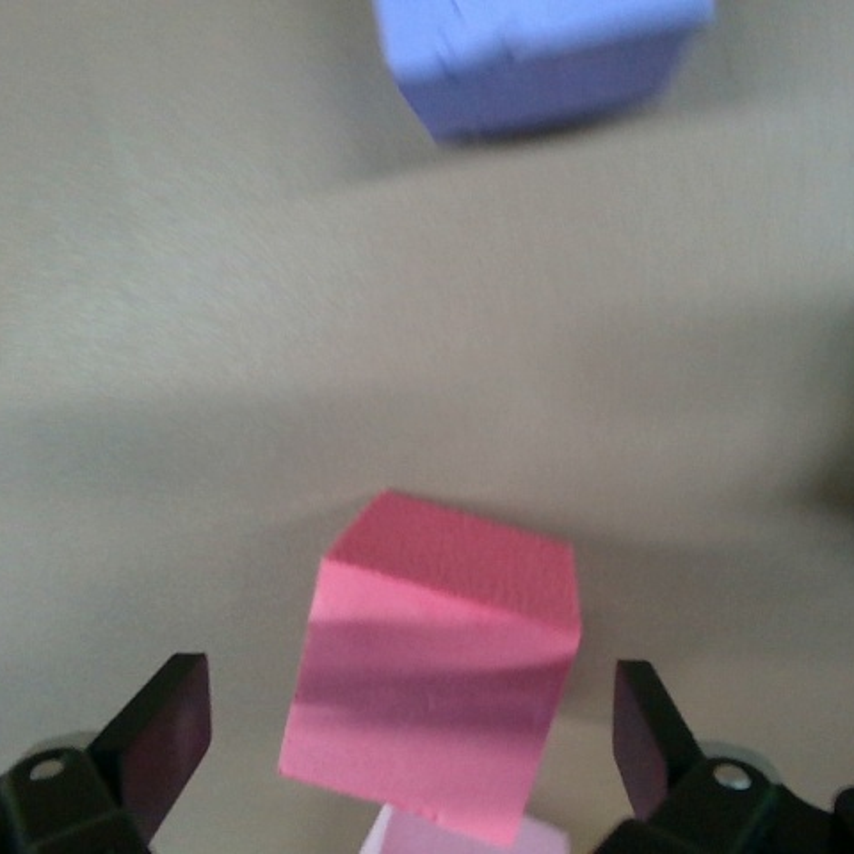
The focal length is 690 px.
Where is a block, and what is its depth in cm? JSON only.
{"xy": [443, 621], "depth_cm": 14.8}
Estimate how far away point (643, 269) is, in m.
0.191
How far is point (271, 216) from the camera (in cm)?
20.2
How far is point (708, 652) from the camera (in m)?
0.209
